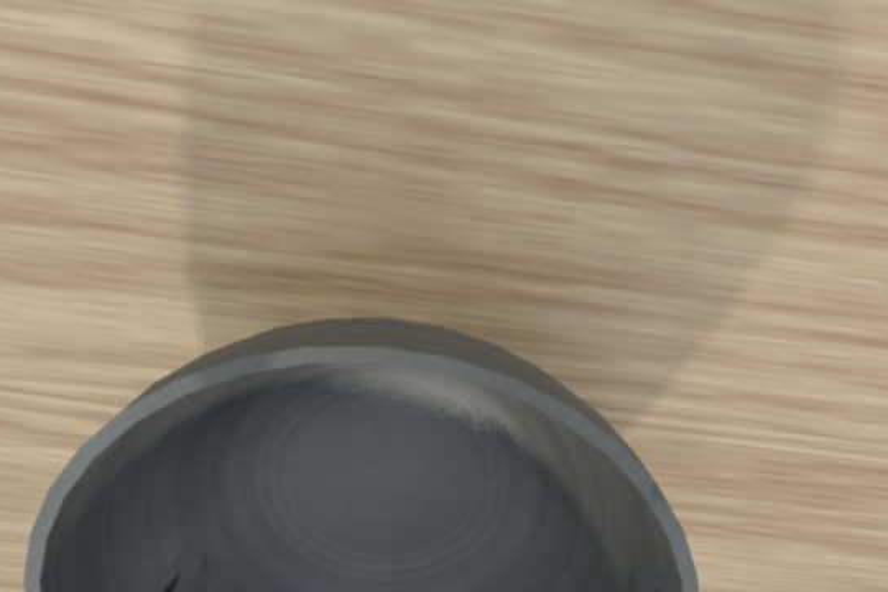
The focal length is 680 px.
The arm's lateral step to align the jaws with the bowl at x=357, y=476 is 2 cm left.
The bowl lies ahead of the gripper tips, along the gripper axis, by 5 cm.
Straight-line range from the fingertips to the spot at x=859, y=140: 13 cm.
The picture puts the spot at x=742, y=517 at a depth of 19 cm.
